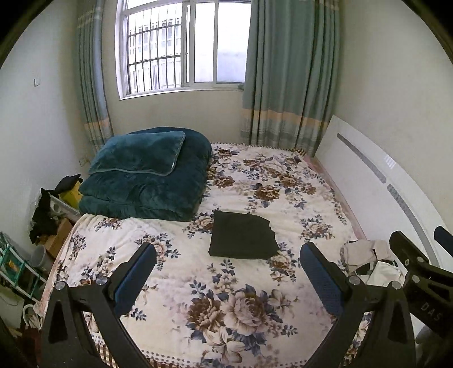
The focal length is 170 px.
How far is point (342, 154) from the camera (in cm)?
123.0
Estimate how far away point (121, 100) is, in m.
1.48
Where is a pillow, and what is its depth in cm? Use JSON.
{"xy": [137, 152], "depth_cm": 101.7}
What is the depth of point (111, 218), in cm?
87.7
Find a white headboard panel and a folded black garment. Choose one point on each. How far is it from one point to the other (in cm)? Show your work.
White headboard panel: at (376, 181), depth ≈ 84.3 cm
Folded black garment: at (242, 236), depth ≈ 83.6 cm
Gap across the image ≈ 95.9 cm
Depth gap = 84.3 - 83.6 = 0.7 cm
Straight-line distance = √(gap across the image² + depth gap²) = √(95.9² + 0.7²) = 95.9 cm
